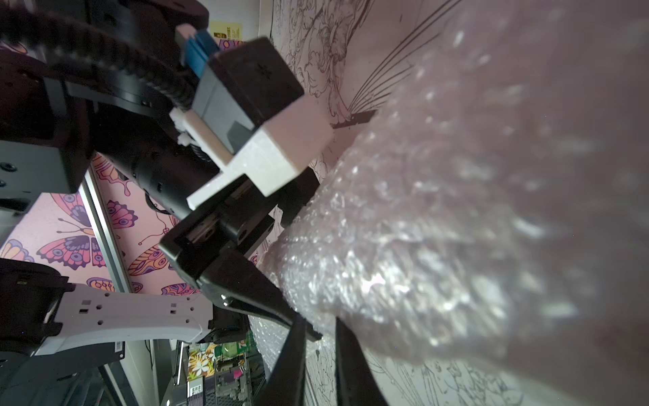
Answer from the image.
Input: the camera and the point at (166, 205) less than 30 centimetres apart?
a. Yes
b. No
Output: a. Yes
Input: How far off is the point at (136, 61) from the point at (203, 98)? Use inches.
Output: 0.8 inches
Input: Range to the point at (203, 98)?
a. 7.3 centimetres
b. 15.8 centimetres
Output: a. 7.3 centimetres
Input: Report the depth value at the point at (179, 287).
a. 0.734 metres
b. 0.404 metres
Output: a. 0.734 metres
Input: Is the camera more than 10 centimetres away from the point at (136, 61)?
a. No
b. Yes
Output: a. No
